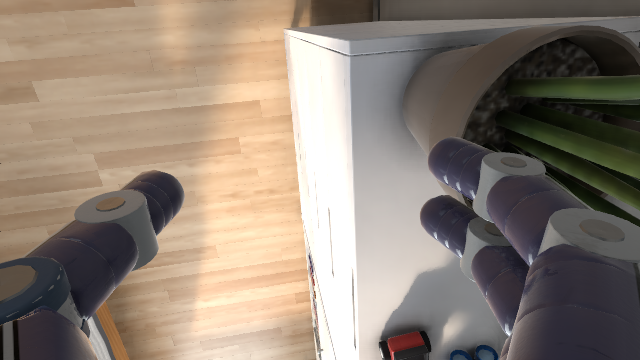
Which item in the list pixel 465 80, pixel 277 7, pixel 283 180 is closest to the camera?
pixel 465 80

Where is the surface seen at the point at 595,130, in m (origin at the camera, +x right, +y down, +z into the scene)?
(0.176, -0.032, 0.227)

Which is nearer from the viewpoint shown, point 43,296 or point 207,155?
point 43,296

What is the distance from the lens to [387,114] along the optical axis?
16.43 inches

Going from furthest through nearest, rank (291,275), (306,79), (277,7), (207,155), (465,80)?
(291,275), (207,155), (277,7), (306,79), (465,80)

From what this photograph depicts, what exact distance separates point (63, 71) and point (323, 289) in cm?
125.9

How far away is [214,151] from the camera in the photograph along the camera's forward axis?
5.104 ft

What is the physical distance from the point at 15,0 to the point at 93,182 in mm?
704

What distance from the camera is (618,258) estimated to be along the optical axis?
62 mm

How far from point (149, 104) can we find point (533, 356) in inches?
62.89

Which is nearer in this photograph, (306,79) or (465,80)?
(465,80)

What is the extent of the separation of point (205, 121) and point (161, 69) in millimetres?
256

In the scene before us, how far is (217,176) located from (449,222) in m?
1.569

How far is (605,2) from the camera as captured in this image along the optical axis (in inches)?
19.30

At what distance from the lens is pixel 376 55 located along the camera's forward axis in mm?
388

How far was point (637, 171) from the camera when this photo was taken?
0.569 ft

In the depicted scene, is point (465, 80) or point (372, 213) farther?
point (372, 213)

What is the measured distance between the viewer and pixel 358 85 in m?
0.398

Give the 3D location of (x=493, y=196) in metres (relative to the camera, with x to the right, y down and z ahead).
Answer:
(0.046, 0.004, 0.095)

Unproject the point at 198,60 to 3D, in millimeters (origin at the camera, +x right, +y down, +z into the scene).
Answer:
(-480, -472, 1400)

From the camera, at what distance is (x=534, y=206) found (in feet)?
0.267

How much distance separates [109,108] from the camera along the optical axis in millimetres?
1417

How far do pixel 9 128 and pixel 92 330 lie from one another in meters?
0.862
